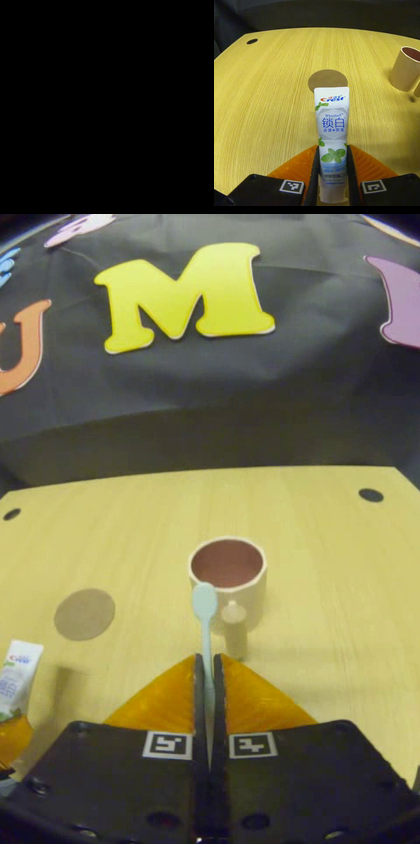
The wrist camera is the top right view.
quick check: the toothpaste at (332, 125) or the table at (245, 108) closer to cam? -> The toothpaste.
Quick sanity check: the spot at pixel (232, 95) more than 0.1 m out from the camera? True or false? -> True.
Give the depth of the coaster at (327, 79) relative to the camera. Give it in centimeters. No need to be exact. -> 30 cm.
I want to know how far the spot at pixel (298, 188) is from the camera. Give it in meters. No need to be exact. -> 0.07 m.
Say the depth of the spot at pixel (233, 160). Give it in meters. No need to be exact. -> 0.19 m.
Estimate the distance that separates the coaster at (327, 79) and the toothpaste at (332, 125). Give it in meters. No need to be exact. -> 0.20 m.
